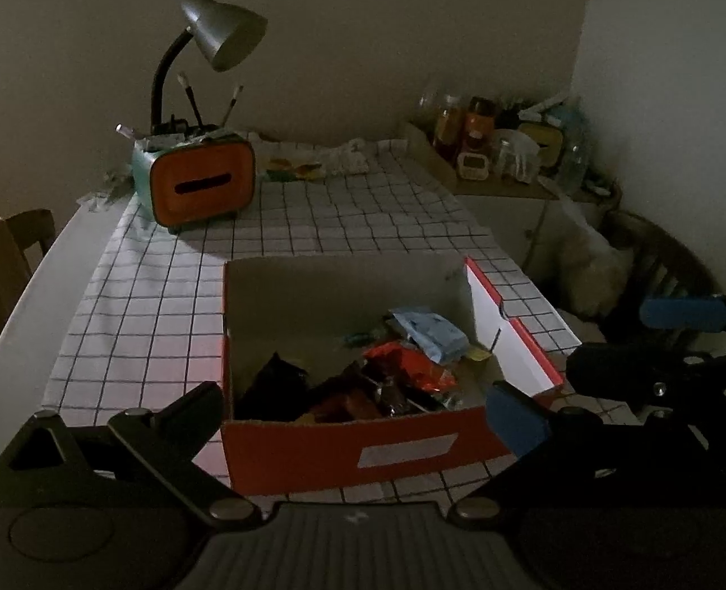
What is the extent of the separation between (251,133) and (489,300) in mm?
826

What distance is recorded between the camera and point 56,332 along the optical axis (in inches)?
16.79

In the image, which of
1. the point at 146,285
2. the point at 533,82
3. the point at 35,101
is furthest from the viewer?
the point at 533,82

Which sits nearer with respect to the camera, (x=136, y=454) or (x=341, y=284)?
(x=136, y=454)

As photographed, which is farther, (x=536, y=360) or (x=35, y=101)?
(x=35, y=101)

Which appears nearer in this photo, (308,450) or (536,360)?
(308,450)

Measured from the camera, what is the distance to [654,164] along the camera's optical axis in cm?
91.8

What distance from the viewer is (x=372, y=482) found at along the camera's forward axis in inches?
13.64

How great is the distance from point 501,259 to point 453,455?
1.466ft

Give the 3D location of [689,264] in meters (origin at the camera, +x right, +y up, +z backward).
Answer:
(0.835, 0.070, -0.828)

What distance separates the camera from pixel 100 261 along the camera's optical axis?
1.817 feet

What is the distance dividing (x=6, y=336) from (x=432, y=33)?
116.0cm

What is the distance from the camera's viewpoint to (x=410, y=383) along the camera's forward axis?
403mm

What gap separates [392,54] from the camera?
0.981 metres

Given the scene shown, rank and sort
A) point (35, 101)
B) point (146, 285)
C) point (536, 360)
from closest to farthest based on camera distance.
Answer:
point (536, 360)
point (146, 285)
point (35, 101)

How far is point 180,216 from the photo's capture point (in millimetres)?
630

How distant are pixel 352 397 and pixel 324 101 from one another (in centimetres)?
89.6

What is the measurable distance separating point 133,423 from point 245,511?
44mm

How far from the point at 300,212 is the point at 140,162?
30.5 centimetres

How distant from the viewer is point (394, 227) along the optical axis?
2.466ft

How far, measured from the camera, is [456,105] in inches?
36.24

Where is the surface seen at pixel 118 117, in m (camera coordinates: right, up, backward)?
(-0.630, 0.455, -0.877)

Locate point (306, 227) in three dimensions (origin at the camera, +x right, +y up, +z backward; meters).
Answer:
(-0.098, 0.117, -0.719)
